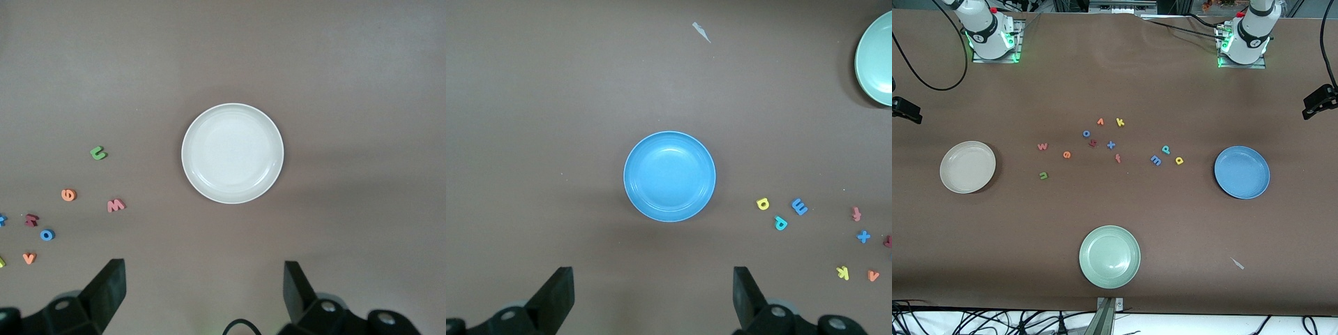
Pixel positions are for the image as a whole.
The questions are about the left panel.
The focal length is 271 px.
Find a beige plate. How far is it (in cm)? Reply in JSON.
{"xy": [233, 154], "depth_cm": 53.9}
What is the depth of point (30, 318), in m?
0.11
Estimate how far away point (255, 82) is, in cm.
51.4
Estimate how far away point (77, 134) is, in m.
0.54
